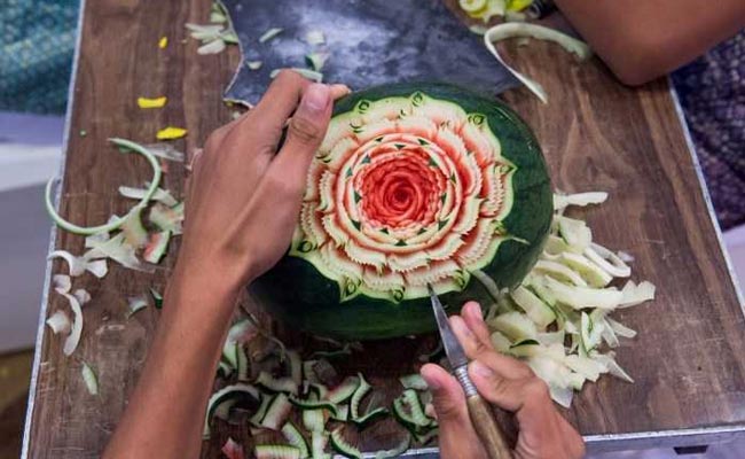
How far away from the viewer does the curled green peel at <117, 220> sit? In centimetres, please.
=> 123.4 centimetres
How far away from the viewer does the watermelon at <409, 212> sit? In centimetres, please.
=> 108.8 centimetres
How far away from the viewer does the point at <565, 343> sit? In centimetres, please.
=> 116.5 centimetres
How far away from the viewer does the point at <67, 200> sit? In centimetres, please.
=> 125.3 centimetres
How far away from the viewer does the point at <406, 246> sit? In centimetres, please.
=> 107.9 centimetres
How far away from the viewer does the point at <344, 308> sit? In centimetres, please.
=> 108.4 centimetres
